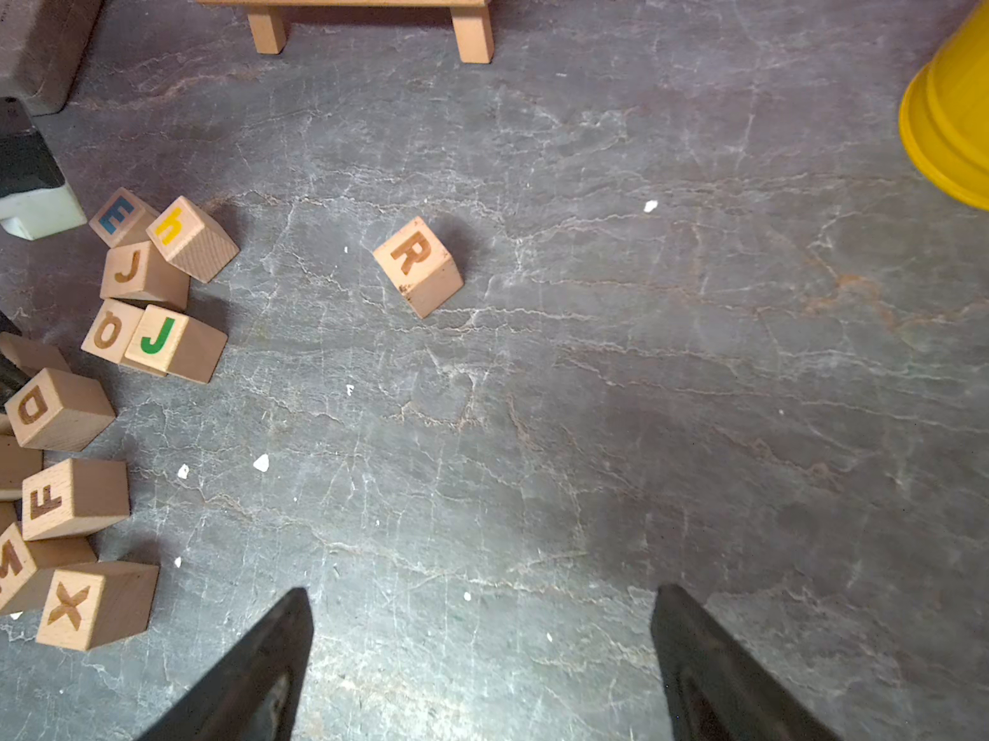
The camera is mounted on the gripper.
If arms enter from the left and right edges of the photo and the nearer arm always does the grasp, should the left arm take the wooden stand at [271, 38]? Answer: yes
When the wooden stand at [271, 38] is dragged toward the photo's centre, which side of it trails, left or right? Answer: left
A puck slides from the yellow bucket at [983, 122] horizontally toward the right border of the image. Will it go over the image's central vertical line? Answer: no
